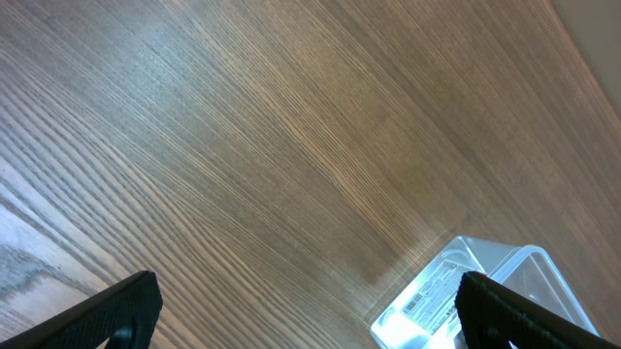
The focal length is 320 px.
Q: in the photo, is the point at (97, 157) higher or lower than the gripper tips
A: Higher
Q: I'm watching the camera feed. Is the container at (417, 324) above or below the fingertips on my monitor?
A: Below
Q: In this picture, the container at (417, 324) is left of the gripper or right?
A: Right
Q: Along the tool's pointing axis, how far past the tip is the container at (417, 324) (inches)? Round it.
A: 5 in
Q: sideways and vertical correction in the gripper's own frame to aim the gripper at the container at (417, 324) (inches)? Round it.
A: Right by 4 in, down by 7 in
